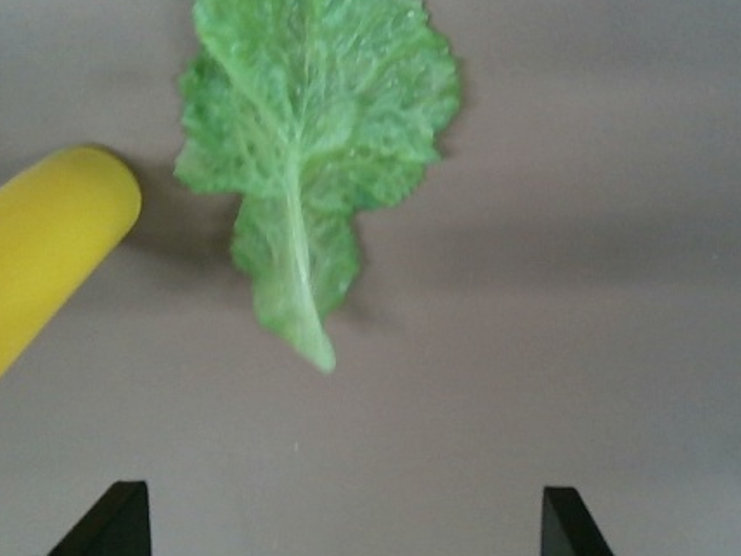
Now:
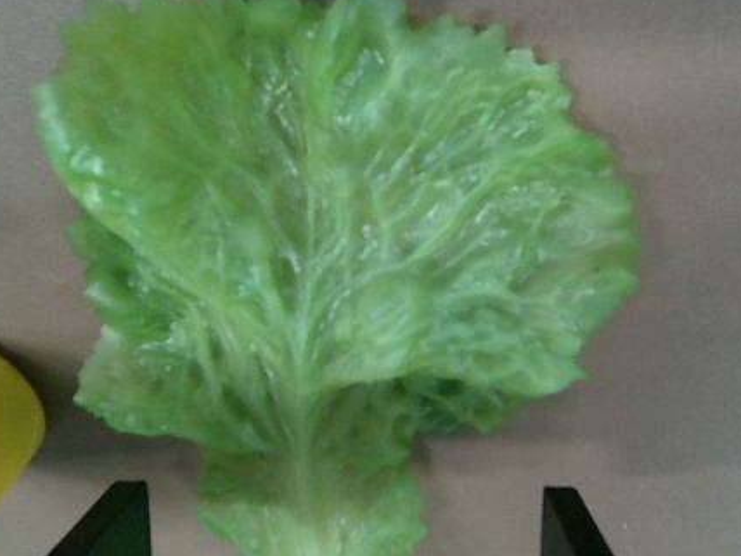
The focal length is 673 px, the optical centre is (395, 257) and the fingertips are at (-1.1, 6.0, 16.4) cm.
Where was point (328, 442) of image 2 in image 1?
[308, 198]
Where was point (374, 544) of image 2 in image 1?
[331, 267]
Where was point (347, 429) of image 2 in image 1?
[319, 193]
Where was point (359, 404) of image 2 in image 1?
[325, 183]
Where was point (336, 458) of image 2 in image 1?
[312, 210]
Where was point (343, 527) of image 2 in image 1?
[314, 253]
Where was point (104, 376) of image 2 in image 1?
[189, 163]
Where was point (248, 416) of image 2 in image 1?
[269, 176]
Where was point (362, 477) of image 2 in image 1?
[324, 227]
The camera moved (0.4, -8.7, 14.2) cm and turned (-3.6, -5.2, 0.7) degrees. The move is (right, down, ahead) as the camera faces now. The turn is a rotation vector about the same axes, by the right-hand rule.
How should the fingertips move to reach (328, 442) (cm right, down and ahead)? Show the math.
In image 1: (308, 198)
Lens distortion: small
Corrected for the turn = (308, 198) rotated by (3.6, 5.2, -0.7) degrees = (368, 156)
Disparity in y = 156 - 442 = -286 px
Pixels from centre = 156 - 257 = -101 px
Depth = (focal length × move down - pixels from centre × move ahead) / disparity = (673 × (-8.7) - (-101) × 14.2) / (-286) = (-5855.1 - (-1434.2)) / (-286) = -4420.9 / (-286) = 15.5 cm
Right of the camera = (x - centre x) × depth / focal length = (328 - 395) × 15.5 / 673 = -1.5 cm
Down from the camera = (y - centre y) × depth / focal length = (442 - 257) × 15.5 / 673 = 4.3 cm
Offset = (right, down, depth) - fingertips = (-1.5, 4.3, 15.5) - (-1.1, 6.0, 16.4) = (-0.4, -1.7, -0.9) cm
Between the fingers? maybe
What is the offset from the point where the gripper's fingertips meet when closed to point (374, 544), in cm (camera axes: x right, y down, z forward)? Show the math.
In image 1: (331, 267)
Lens distortion: small
Corrected for the turn = (331, 267) rotated by (3.6, 5.2, -0.7) degrees = (392, 225)
Disparity in y = 225 - 544 = -319 px
Pixels from centre = 225 - 257 = -32 px
Depth = (focal length × move down - pixels from centre × move ahead) / disparity = (673 × (-8.7) - (-32) × 14.2) / (-319) = (-5855.1 - (-454.4)) / (-319) = -5400.7 / (-319) = 16.9 cm
Right of the camera = (x - centre x) × depth / focal length = (374 - 395) × 16.9 / 673 = -0.5 cm
Down from the camera = (y - centre y) × depth / focal length = (544 - 257) × 16.9 / 673 = 7.2 cm
Offset = (right, down, depth) - fingertips = (-0.5, 7.2, 16.9) - (-1.1, 6.0, 16.4) = (0.6, 1.2, 0.5) cm
Between the fingers? maybe
